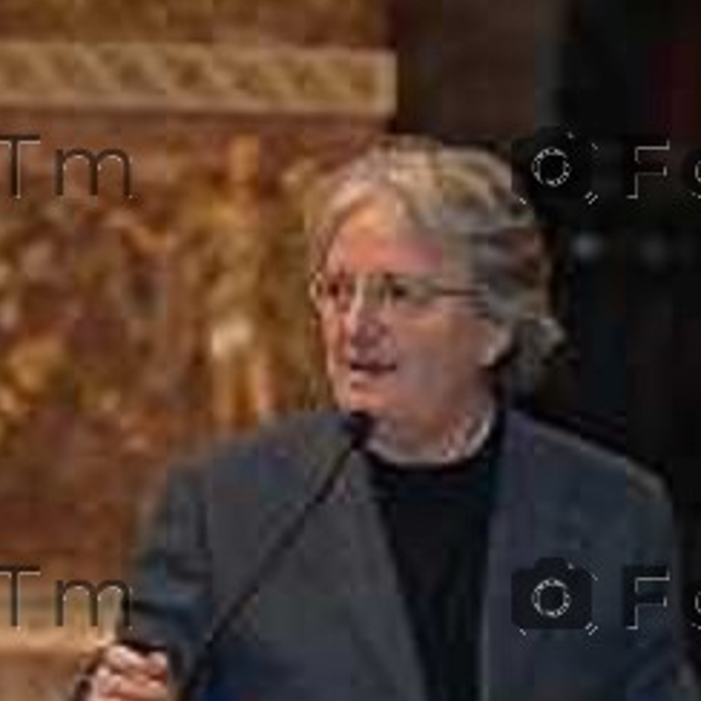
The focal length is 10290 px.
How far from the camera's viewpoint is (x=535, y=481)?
41.2 ft

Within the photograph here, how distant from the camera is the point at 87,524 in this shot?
17.1m

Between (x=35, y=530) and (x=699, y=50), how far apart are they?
1.97 meters

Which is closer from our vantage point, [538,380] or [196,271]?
[538,380]

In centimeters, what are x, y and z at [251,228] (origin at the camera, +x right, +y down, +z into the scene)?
(-17, -22, 1816)

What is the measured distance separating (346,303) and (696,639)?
661 millimetres

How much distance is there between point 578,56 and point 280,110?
36.1 inches

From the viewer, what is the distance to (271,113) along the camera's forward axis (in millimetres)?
17901

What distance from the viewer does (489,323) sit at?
492 inches

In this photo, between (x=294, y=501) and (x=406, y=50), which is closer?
(x=294, y=501)

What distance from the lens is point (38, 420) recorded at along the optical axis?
17.7m

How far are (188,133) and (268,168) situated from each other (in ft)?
0.78

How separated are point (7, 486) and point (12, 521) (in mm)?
68

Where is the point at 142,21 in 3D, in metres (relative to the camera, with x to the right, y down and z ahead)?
(-0.35, -0.56, 17.54)

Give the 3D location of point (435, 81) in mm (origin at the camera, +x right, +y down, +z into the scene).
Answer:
(149, -472, 18104)

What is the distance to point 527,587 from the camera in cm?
1248

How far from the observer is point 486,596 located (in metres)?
12.5

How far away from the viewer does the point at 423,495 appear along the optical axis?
12.5 meters

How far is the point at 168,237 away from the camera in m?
18.2

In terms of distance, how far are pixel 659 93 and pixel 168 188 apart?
1352 millimetres
